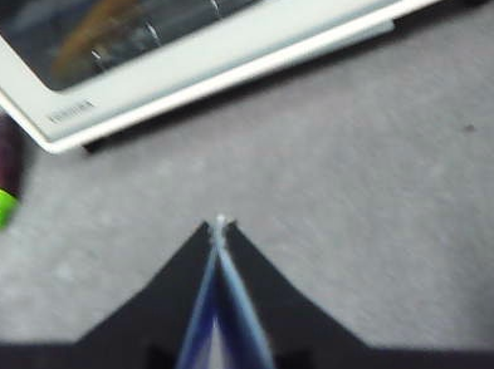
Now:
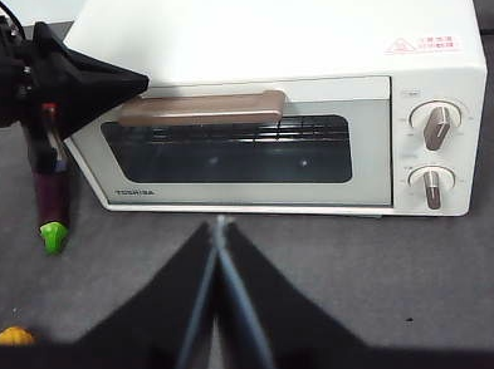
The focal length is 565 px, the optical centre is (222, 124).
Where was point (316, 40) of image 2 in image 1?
out of view
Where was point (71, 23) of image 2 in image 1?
hidden
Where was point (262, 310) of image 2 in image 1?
on the gripper
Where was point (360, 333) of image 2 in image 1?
[396, 171]
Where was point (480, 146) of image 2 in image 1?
out of view
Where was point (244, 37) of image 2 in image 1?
out of view
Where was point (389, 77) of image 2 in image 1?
out of view
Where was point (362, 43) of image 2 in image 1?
out of view
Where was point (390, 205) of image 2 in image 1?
out of view
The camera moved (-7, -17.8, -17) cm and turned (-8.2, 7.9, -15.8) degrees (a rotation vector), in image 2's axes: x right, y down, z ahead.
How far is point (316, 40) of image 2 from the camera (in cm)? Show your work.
Same point in image 1: out of view, so can't triangulate
Depth by eye ≈ 45.3 cm
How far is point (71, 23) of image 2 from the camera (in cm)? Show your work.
Same point in image 1: hidden, so can't triangulate
Depth by eye ≈ 94.5 cm
